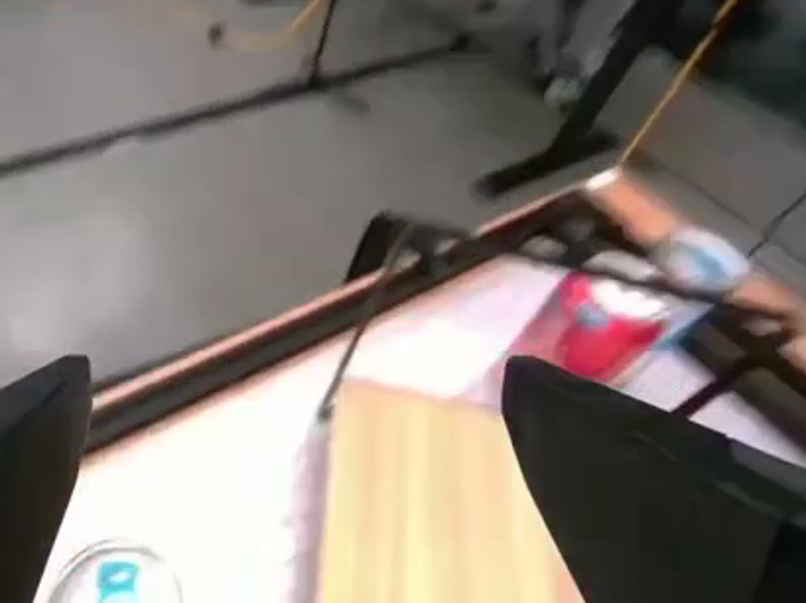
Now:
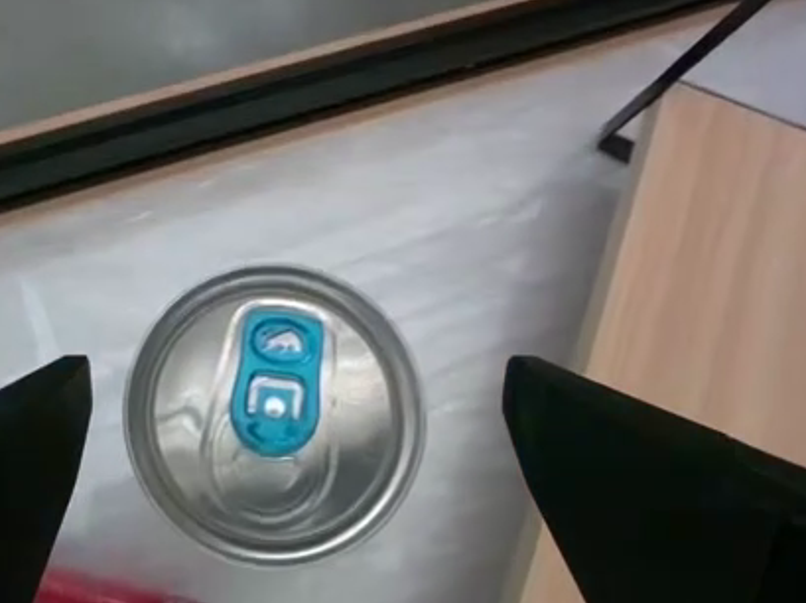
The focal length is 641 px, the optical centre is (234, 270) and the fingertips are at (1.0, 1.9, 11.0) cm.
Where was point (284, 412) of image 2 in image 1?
out of view
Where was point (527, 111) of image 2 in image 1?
[274, 401]
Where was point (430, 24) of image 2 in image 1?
[206, 357]
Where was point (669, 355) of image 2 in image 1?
[364, 563]
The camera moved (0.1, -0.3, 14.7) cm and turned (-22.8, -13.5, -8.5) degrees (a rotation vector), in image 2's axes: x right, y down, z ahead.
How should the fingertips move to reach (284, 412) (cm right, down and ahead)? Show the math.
Match in image 1: out of view, so can't triangulate
Depth: about 11.8 cm
Right of the camera = (x - centre x) * depth / focal length = (284 - 234) * 11.8 / 641 = 0.9 cm
Down from the camera = (y - centre y) * depth / focal length = (412 - 270) * 11.8 / 641 = 2.6 cm
From the fingertips = (right, down, depth) - fingertips = (0.9, 2.6, 11.8) - (1.0, 1.9, 11.0) = (-0.1, 0.7, 0.8) cm
Would closing now pinch that exact spot? maybe
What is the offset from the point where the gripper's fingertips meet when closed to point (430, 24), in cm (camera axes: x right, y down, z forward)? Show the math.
Match in image 1: (206, 357)
Lens distortion: small
With the camera's turn undone = (206, 357) rotated by (22.8, 13.5, 8.5) degrees = (368, 103)
Disparity in y = 103 - 24 = 79 px
Pixels from centre = 103 - 270 = -167 px
Depth = (focal length * move down - pixels from centre * move ahead) / disparity = (641 * (-0.3) - (-167) * 14.7) / 79 = (-192.3 - (-2454.9)) / 79 = 2262.6 / 79 = 28.6 cm
Right of the camera = (x - centre x) * depth / focal length = (430 - 234) * 28.6 / 641 = 8.7 cm
Down from the camera = (y - centre y) * depth / focal length = (24 - 270) * 28.6 / 641 = -11.0 cm
From the fingertips = (right, down, depth) - fingertips = (8.7, -11.0, 28.6) - (1.0, 1.9, 11.0) = (7.7, -12.9, 17.6) cm
Would closing now pinch that exact spot? no
